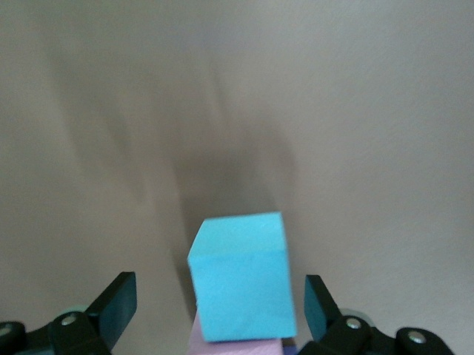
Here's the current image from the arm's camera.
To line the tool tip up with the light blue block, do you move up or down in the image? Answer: up
